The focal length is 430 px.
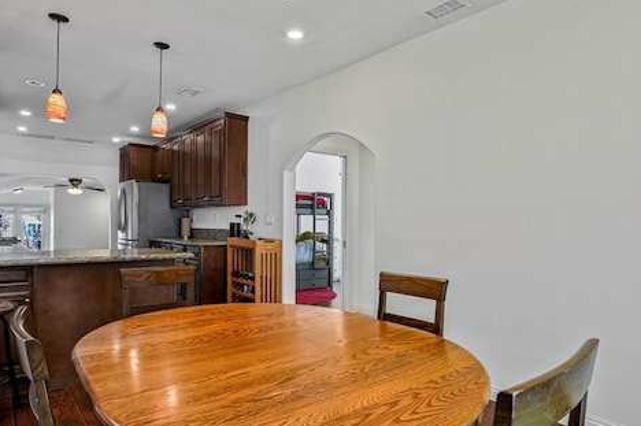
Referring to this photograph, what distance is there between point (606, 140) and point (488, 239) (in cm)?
90

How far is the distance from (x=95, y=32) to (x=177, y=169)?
10.6 ft

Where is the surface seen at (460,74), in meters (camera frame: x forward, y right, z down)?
(3.09, 1.02, -1.00)

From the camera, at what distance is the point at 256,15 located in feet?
9.99

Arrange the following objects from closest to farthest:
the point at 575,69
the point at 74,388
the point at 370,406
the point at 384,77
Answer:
1. the point at 370,406
2. the point at 575,69
3. the point at 74,388
4. the point at 384,77

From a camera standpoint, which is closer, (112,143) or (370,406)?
(370,406)

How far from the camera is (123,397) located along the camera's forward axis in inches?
40.8

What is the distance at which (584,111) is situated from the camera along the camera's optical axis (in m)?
2.46

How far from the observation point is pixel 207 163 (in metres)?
5.58

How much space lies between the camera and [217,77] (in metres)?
4.36

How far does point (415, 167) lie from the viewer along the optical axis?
132 inches

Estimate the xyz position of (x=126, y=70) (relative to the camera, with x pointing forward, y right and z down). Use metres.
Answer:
(4.16, -1.86, -1.37)

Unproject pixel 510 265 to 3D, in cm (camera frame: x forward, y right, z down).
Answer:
(276, 124, 34)

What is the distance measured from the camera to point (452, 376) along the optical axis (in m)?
1.21

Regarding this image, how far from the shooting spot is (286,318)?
190cm

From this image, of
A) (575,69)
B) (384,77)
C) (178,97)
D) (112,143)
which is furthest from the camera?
(112,143)

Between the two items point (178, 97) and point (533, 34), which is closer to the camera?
point (533, 34)

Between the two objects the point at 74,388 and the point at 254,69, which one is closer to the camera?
the point at 74,388

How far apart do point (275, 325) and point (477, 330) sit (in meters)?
1.74

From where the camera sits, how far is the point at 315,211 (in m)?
7.37

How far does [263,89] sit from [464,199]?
2700 mm

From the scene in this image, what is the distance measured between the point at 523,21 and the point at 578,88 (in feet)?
2.00

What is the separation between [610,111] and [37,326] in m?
3.84
